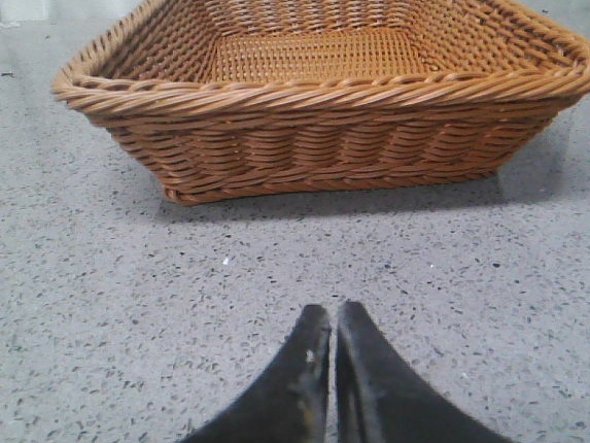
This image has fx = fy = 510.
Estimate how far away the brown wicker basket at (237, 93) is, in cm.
20.5
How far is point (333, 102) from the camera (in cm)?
19.6
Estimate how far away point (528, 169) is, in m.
0.278
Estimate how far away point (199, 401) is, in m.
0.160
